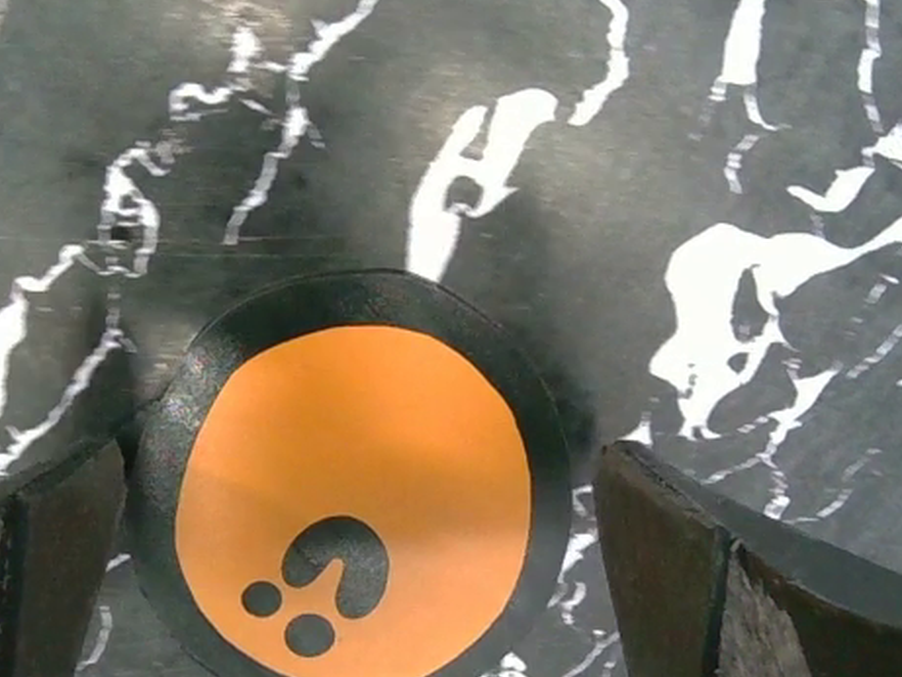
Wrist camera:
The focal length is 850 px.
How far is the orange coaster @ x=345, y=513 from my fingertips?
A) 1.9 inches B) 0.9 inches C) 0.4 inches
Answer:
C)
